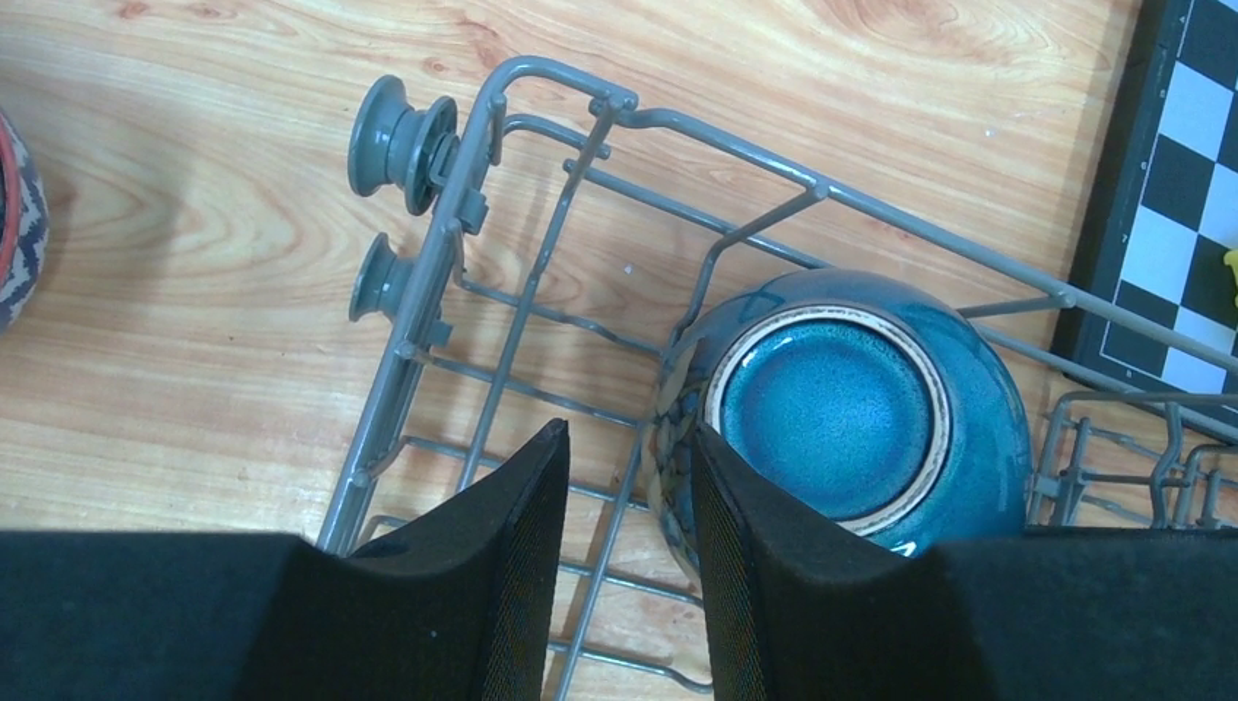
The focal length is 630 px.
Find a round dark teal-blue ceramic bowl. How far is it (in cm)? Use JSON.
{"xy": [848, 383], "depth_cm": 15.8}
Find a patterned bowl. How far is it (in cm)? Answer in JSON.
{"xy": [32, 212], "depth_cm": 16.1}
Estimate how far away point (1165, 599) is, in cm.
3.2
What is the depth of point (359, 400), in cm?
22.1
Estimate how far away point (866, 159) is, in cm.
27.0
